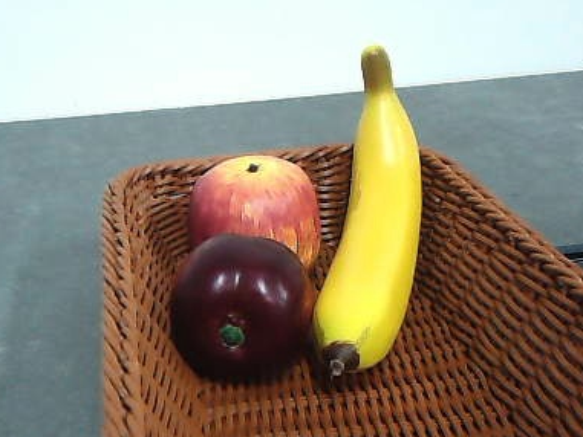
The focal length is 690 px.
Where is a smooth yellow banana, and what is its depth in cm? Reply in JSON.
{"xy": [374, 211], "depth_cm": 34.9}
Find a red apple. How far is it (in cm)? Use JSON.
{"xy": [251, 203], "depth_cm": 34.0}
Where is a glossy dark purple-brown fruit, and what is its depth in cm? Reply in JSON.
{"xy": [241, 307], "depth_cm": 28.8}
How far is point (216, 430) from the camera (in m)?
0.29
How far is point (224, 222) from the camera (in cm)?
34.2
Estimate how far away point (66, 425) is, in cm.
31.2
